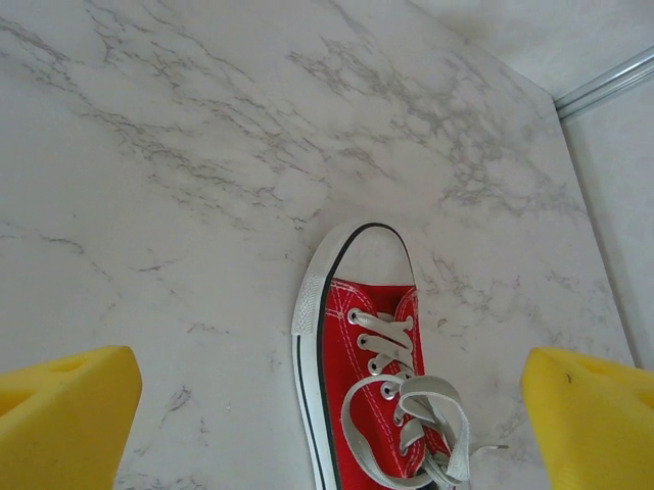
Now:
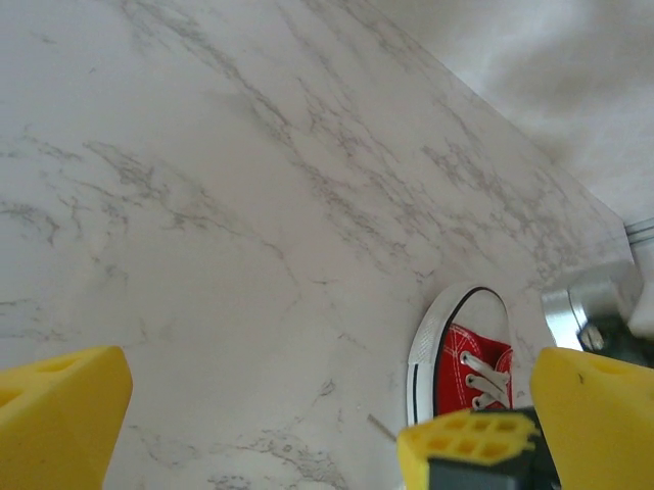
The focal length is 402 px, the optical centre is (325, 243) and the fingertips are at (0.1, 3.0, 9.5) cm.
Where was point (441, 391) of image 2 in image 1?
[328, 363]
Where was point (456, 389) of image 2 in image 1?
[346, 355]
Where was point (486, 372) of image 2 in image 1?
[380, 327]
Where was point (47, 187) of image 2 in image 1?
out of view
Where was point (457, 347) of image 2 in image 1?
[342, 306]
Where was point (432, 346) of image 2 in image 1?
[313, 312]
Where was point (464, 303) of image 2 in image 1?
[346, 250]
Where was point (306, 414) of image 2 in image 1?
[152, 441]
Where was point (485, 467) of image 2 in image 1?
out of view
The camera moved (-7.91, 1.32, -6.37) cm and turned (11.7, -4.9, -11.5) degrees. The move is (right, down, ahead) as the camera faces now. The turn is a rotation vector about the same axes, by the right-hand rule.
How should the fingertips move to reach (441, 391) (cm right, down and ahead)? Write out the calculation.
Match in image 1: (328, 363)
Lens distortion: small
Without the rotation = (328, 363) rotated by (-11.7, 4.9, 11.5) degrees = (329, 461)
Shift in x = 329 - 441 = -112 px
Pixels from centre = 329 - 325 = 4 px
Depth = (focal length · move right - pixels from centre · move ahead) / shift = (402 · (-7.91) - 4 · (-6.37)) / (-112) = (-3179.82 - (-25.48)) / (-112) = -3154.34 / (-112) = 28.2 cm
Right of the camera ≈ 8.2 cm
Down from the camera ≈ 10.5 cm
From the fingertips = (right, down, depth) - fingertips = (8.2, 10.5, 28.2) - (0.1, 3.0, 9.5) = (8.1, 7.5, 18.7) cm
Between the fingers? no
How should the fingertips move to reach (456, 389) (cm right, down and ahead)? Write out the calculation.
Match in image 1: (346, 355)
Lens distortion: small
Without the rotation = (346, 355) rotated by (-11.7, 4.9, 11.5) degrees = (350, 457)
Shift in x = 350 - 456 = -106 px
Pixels from centre = 350 - 325 = 25 px
Depth = (focal length · move right - pixels from centre · move ahead) / shift = (402 · (-7.91) - 25 · (-6.37)) / (-106) = (-3179.82 - (-159.25)) / (-106) = -3020.57 / (-106) = 28.5 cm
Right of the camera = (x - centre x) · depth / focal length = (456 - 325) · 28.5 / 402 = 9.3 cm
Down from the camera = (y - centre y) · depth / focal length = (389 - 243) · 28.5 / 402 = 10.4 cm
From the fingertips = (right, down, depth) - fingertips = (9.3, 10.4, 28.5) - (0.1, 3.0, 9.5) = (9.2, 7.4, 19.0) cm
Between the fingers? no
